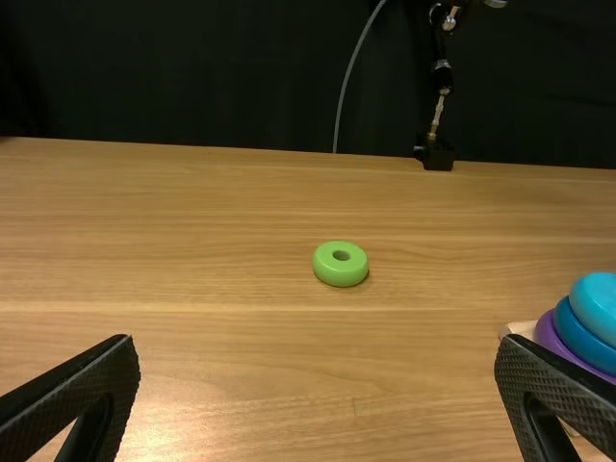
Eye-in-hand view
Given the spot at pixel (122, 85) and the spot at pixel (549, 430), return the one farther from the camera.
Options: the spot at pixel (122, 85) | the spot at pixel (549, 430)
the spot at pixel (122, 85)
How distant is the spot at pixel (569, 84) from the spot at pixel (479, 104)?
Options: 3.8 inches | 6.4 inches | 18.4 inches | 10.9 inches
6.4 inches
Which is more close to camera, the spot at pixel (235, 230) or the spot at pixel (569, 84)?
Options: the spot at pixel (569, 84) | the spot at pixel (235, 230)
the spot at pixel (235, 230)
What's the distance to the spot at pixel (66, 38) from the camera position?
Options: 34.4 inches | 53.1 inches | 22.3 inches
22.3 inches
